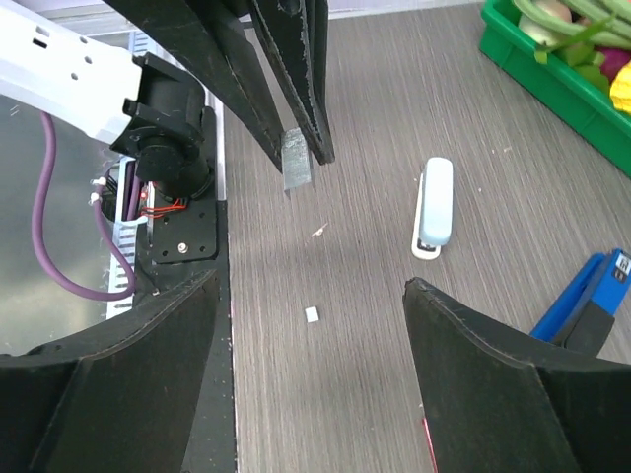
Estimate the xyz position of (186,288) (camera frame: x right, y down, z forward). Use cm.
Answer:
(-4.2, 1.7, 12.4)

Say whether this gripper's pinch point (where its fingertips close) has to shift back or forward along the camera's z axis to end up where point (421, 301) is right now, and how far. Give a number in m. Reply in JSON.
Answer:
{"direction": "back", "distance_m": 0.025}

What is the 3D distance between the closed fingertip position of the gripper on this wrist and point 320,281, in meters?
0.25

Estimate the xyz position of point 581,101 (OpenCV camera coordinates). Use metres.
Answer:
(0.290, -0.148, 0.419)

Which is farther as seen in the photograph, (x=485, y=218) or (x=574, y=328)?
(x=485, y=218)

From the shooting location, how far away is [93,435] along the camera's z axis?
68 mm

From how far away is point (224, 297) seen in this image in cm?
39.9

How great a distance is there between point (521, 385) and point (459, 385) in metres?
0.03

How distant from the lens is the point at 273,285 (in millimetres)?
402

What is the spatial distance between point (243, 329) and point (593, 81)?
0.45 meters

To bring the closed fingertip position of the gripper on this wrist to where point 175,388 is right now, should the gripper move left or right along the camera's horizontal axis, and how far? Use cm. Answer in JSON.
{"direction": "left", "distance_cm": 3.6}

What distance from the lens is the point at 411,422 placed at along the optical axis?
13.80 inches

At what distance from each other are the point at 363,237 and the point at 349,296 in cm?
6.6

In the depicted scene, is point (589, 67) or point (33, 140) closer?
point (589, 67)

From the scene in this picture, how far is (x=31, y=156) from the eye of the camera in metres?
0.47

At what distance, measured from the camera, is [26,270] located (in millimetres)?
415

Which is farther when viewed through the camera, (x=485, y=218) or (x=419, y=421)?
(x=485, y=218)

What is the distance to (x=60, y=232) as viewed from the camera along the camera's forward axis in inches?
17.00

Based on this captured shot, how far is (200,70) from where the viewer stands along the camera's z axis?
5.63 inches

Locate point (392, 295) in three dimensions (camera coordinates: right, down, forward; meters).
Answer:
(0.077, 0.060, 0.394)

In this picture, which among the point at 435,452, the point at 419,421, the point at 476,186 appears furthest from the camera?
the point at 476,186

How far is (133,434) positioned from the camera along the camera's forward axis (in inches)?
3.21

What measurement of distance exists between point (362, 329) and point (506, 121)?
0.31m

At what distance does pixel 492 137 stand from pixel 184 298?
447mm

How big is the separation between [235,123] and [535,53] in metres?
0.34

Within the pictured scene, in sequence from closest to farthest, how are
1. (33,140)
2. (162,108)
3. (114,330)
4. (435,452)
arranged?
(114,330) < (435,452) < (162,108) < (33,140)

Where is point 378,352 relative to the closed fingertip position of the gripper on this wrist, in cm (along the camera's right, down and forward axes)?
(6.2, 9.5, 22.5)
